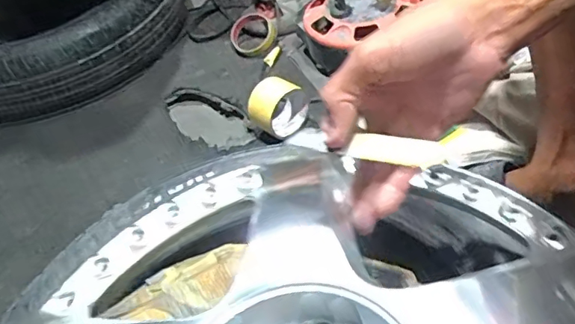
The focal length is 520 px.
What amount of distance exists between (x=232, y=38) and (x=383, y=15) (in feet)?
1.024

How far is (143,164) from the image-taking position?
787mm

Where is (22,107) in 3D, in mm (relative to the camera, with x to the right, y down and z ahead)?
(-437, -93, 904)

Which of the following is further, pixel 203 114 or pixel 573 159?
pixel 203 114

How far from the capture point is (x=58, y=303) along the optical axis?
0.415 m

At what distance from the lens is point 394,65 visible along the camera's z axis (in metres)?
0.297

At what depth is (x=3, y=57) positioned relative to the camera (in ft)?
2.815

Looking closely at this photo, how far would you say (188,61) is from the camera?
1006mm

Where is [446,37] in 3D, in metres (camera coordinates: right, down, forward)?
(0.095, -0.074, 0.294)

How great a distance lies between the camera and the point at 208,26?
1067 millimetres

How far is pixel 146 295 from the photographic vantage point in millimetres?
411

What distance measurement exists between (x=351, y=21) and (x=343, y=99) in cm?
57.1

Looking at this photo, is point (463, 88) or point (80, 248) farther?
point (80, 248)

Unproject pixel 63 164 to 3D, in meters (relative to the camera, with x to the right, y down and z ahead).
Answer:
(-0.349, 0.001, 0.854)

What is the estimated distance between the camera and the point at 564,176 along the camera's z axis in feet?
1.676

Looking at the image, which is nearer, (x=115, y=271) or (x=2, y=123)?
(x=115, y=271)

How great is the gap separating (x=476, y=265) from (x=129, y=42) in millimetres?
736

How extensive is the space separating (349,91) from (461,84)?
73 millimetres

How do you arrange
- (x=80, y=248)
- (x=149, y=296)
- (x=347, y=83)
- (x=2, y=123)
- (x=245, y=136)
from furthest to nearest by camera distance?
(x=2, y=123) → (x=245, y=136) → (x=80, y=248) → (x=149, y=296) → (x=347, y=83)

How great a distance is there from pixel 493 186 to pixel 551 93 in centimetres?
19.0

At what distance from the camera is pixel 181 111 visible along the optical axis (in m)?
0.902

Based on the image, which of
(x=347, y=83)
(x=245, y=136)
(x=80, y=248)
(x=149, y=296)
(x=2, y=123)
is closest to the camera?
(x=347, y=83)

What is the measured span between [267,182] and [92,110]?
600mm
